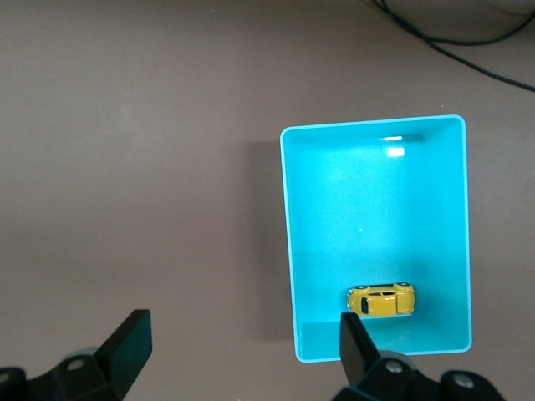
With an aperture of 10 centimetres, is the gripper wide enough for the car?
Yes
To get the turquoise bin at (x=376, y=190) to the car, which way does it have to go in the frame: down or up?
Down
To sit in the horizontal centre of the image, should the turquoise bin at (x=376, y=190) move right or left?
Left
